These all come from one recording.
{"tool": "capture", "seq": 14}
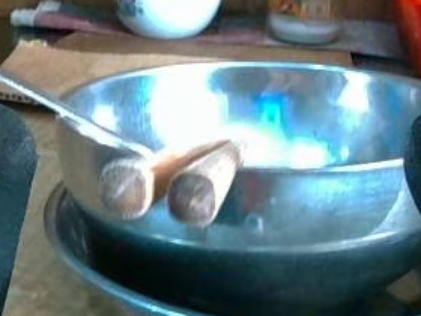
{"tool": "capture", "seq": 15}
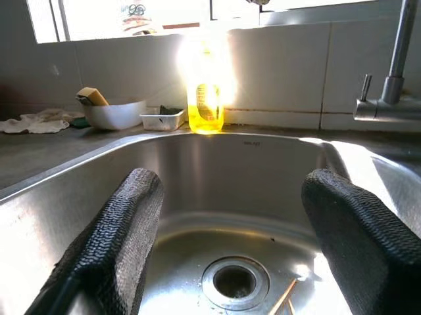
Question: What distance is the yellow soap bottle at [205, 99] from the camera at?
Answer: 19.0 inches

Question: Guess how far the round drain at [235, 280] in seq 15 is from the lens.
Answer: 16.9 inches

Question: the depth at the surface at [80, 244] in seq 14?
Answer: 8.0 inches

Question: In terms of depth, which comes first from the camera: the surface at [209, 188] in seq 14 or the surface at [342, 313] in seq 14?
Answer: The surface at [209, 188] in seq 14

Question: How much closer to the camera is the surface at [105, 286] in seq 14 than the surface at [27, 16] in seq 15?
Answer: 19.5 inches

